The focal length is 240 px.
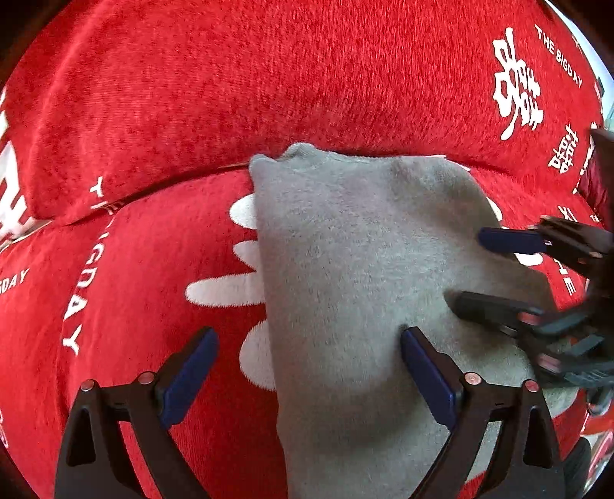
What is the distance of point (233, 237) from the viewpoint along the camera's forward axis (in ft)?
0.638

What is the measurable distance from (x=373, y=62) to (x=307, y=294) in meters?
0.206

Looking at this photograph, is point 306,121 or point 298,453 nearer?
point 298,453

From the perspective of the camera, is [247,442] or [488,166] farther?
[488,166]

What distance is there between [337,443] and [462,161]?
380 mm

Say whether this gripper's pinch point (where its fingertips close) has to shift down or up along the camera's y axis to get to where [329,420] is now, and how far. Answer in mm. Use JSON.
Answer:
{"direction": "down", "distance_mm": 40}

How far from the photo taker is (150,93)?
135mm

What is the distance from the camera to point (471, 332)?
11.4cm

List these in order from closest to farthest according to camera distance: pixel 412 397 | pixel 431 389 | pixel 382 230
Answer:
1. pixel 431 389
2. pixel 412 397
3. pixel 382 230

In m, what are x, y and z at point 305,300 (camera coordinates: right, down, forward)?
(-0.002, 0.022, 0.131)

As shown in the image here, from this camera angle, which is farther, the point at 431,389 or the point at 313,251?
the point at 313,251

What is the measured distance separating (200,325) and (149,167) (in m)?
0.170

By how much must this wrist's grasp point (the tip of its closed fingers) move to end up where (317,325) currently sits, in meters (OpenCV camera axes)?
(0.005, -0.001, -0.009)

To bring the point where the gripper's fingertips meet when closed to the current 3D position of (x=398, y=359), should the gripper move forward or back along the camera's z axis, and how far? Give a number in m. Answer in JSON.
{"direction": "back", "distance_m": 0.023}

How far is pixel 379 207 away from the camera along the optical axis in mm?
177

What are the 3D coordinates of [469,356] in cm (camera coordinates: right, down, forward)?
(9.3, 5.5, 10.6)

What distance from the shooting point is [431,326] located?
0.119 metres

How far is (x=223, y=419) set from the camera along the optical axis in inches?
4.48

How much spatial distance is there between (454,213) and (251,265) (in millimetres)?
172

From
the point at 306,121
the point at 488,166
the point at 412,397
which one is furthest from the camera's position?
the point at 488,166

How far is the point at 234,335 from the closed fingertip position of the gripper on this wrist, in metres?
0.053

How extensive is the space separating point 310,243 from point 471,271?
11.6 centimetres

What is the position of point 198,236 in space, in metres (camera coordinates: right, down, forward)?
(-0.098, -0.022, 0.196)

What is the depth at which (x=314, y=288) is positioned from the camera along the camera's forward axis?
0.440 feet

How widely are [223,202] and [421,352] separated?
0.696ft

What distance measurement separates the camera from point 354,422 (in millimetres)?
91

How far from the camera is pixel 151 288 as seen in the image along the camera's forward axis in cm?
16.6
